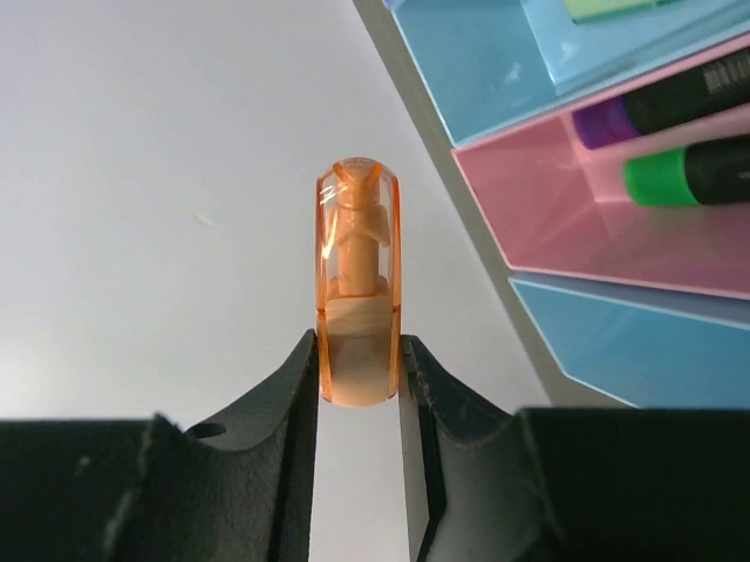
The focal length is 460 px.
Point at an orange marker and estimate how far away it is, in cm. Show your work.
Location: (358, 221)
Edge pixels: (316, 282), (400, 282)
Size in pixels = 400 − 316 = 84 px
Physical size ≈ 2.4 cm
Depth = focal length × physical size ÷ size in pixels = 460 × 2.4 ÷ 84 = 13.1 cm
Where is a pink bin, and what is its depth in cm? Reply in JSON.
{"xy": [560, 216], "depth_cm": 26.5}
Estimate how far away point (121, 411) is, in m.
0.393
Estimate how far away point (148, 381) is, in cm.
39.7
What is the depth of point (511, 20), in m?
0.237
